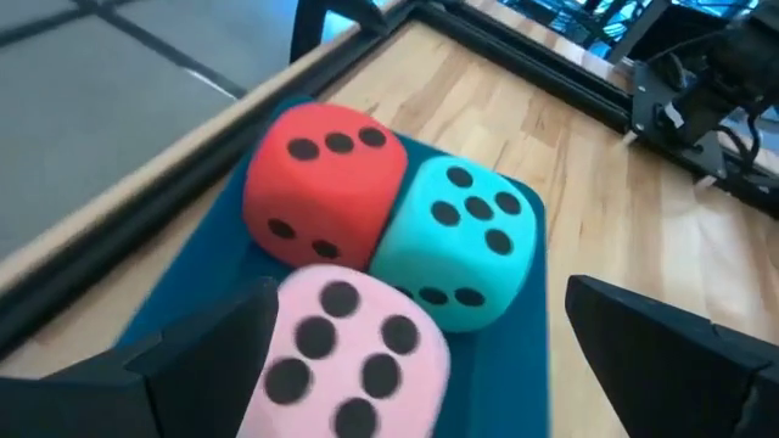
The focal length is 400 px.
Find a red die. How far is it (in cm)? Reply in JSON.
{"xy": [329, 164], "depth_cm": 20.8}
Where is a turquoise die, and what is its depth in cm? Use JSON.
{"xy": [453, 257], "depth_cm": 20.4}
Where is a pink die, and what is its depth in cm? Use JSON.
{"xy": [356, 372], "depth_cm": 15.1}
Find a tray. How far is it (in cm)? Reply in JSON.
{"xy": [496, 402], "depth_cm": 22.5}
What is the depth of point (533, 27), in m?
0.604
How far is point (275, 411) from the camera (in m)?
0.136
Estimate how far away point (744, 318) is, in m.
0.360
